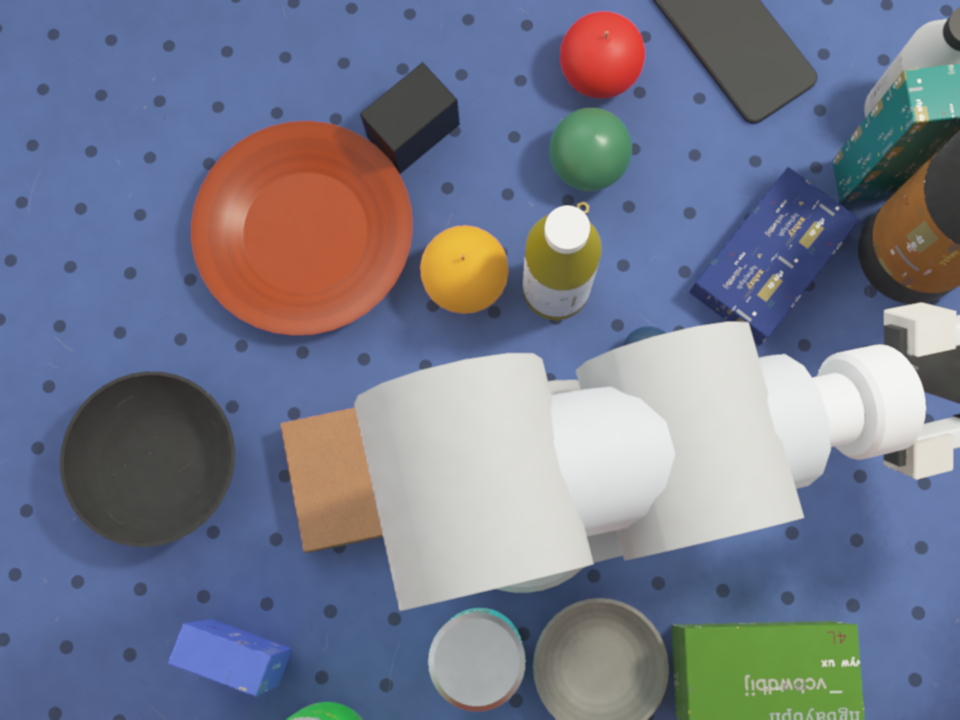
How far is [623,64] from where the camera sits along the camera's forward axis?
951 mm

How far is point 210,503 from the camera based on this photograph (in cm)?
92.9

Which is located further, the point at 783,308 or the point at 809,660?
the point at 783,308

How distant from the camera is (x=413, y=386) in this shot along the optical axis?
60.4 centimetres

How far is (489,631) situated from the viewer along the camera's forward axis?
2.655 ft

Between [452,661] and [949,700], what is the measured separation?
1.307 feet

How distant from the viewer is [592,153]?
36.64 inches

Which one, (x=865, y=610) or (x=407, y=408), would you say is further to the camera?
(x=865, y=610)

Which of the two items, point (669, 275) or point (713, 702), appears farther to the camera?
point (669, 275)

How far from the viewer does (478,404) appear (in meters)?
0.600

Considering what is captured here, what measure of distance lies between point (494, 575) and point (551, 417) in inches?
3.74

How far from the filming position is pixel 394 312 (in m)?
0.976

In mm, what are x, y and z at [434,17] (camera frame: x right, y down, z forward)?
(-39, -295, 1022)

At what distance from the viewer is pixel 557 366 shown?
3.167 feet

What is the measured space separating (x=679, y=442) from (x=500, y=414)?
107 mm

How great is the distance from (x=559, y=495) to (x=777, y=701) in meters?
0.343

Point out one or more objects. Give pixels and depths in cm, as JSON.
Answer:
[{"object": "box", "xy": [774, 255], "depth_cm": 94.4}]

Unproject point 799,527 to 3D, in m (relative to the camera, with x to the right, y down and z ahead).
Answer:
(0.253, 0.132, 0.938)
